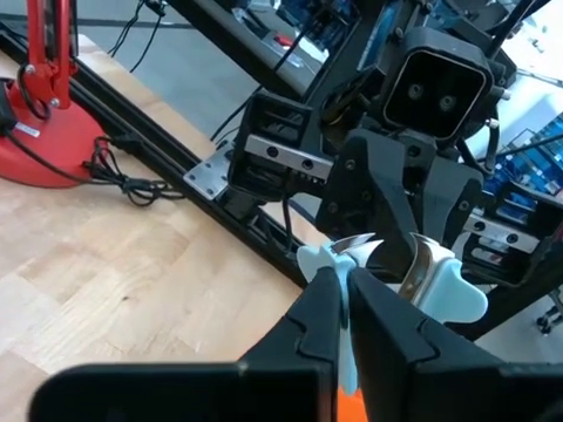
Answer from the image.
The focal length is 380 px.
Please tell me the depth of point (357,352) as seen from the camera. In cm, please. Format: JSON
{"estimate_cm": 9.1}
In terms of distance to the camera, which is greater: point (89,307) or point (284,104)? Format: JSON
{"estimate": "point (89,307)"}
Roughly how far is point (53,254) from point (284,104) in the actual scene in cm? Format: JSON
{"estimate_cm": 27.8}
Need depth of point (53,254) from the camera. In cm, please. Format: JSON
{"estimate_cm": 35.7}
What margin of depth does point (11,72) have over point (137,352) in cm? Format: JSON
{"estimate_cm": 14.8}
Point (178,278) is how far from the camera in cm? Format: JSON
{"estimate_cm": 42.7}
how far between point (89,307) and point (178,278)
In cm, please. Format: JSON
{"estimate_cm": 10.2}
